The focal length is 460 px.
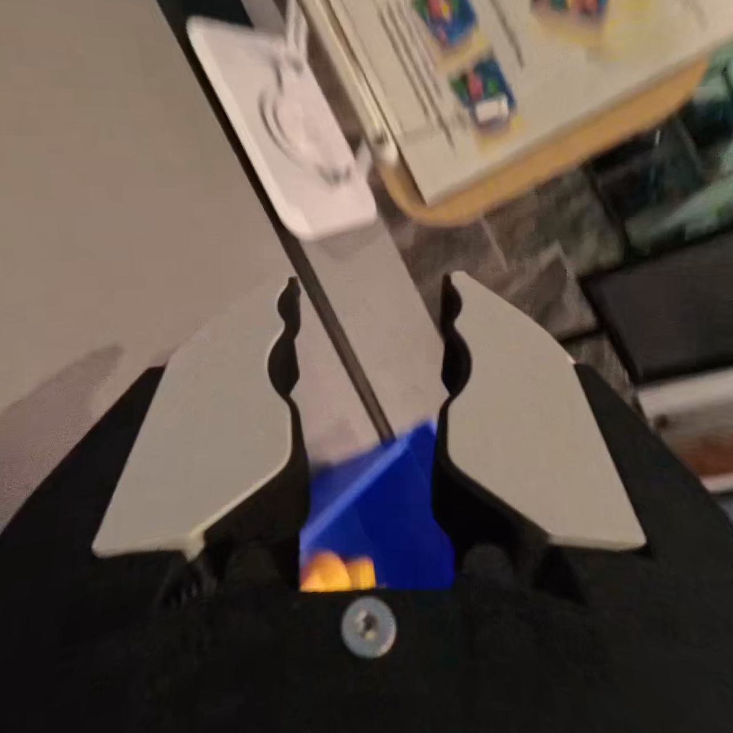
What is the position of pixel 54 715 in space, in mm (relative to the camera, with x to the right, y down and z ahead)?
(-29, 32, 50)

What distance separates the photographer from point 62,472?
7.5 cm

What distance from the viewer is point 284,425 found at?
0.082m

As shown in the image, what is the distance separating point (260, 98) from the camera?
43.7 centimetres

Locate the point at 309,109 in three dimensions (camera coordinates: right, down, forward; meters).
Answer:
(-0.063, -0.297, 0.487)

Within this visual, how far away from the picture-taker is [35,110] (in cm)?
28.5

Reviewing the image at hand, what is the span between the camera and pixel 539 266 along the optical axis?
3210mm

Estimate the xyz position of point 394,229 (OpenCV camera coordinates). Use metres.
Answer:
(0.127, -0.617, 1.926)

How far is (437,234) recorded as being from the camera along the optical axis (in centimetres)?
220.7

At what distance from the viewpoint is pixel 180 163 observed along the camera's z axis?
1.169ft

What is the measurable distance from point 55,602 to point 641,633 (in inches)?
2.73

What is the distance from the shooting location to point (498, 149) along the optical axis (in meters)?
0.315

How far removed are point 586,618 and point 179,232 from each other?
35.8 cm

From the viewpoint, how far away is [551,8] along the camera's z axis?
0.915ft
